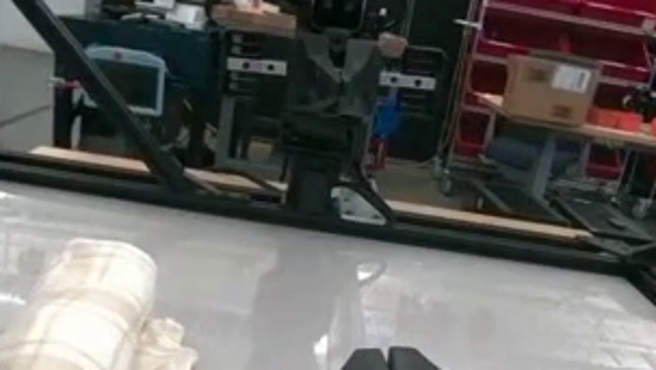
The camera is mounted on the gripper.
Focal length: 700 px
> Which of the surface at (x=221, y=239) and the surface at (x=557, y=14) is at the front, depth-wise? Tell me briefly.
The surface at (x=221, y=239) is closer to the camera.
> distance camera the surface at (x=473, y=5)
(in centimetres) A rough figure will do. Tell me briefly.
Roughly 371 centimetres.
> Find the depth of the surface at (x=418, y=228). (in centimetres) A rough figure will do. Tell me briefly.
75 centimetres.
